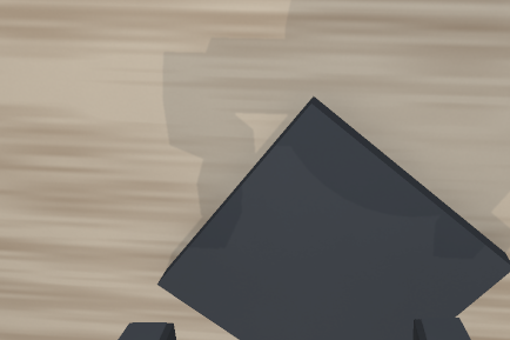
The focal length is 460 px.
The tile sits 5.3 inches from the camera.
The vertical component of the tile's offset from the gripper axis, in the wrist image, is 0.4 inches up.
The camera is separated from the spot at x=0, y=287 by 6.2 inches.
